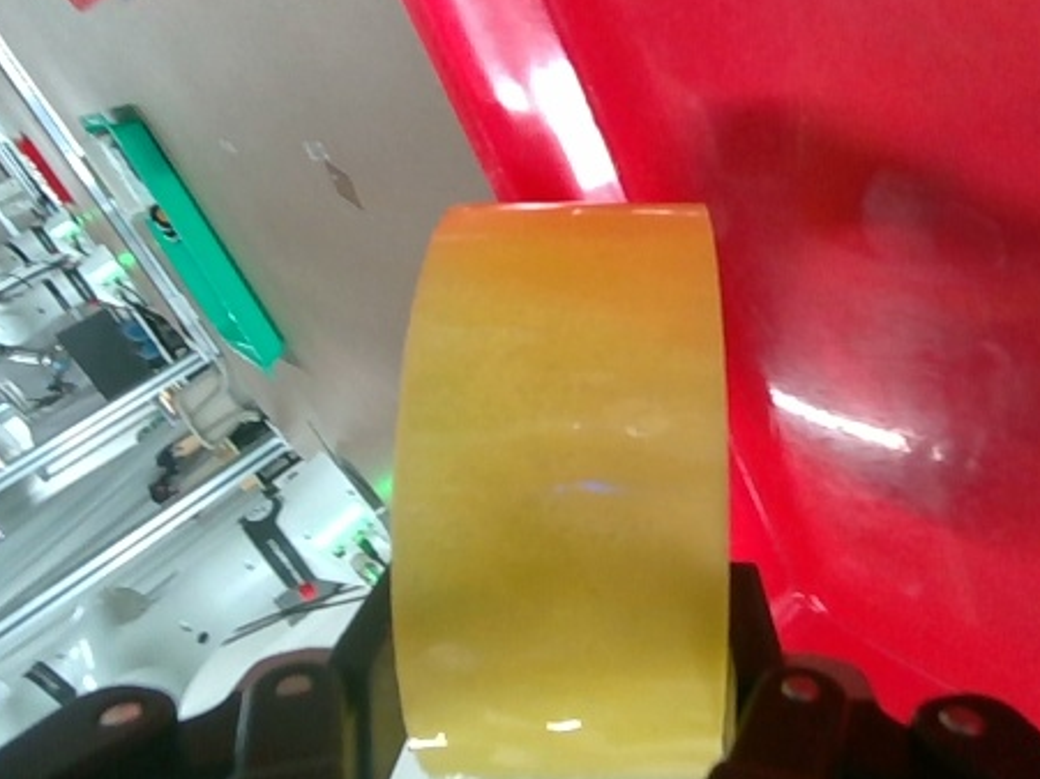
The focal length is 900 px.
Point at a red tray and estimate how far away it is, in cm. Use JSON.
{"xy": [988, 17], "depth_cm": 14.8}
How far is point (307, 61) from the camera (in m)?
0.417
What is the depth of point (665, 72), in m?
0.220
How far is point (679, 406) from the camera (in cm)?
12.6
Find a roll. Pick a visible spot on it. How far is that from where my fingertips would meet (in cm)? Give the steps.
Where the fingertips would meet: at (578, 609), depth ≈ 16.4 cm
Roll: at (563, 432), depth ≈ 12.5 cm
Ahead = object depth − fingertip depth = 12.5 − 16.4 = -3.9 cm
Right of the fingertips ≈ 0.0 cm
Down from the fingertips ≈ -3.9 cm
Straight-line distance = √(ahead² + right² + down²) = √((-3.9)² + 0.0² + (-3.9)²) = 5.5 cm
